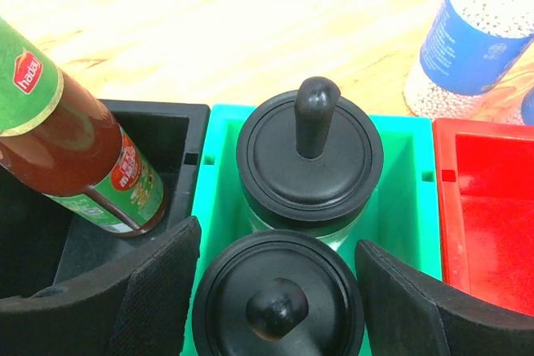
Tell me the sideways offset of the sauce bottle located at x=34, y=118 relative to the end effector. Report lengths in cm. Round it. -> Left: 9 cm
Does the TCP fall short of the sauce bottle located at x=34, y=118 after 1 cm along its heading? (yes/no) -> Yes
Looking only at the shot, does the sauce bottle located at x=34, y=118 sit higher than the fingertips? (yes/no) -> Yes
